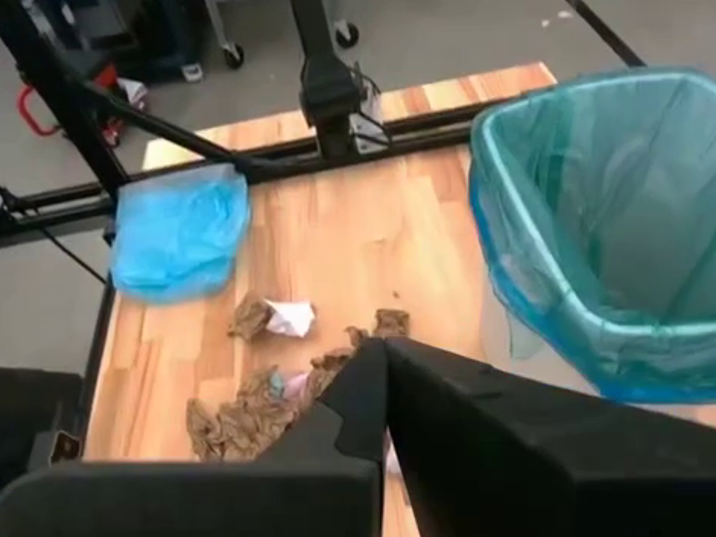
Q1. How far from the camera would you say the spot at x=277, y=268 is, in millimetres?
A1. Looks like 694 millimetres.

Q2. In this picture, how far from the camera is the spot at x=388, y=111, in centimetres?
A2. I'd say 88.3 centimetres.

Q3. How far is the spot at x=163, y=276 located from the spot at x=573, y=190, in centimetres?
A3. roughly 51.9 centimetres

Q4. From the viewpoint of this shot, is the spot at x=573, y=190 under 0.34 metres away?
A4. Nope

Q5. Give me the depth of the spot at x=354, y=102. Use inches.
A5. 28.0 inches from the camera.

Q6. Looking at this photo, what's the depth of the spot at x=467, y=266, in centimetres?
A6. About 65.7 centimetres from the camera.

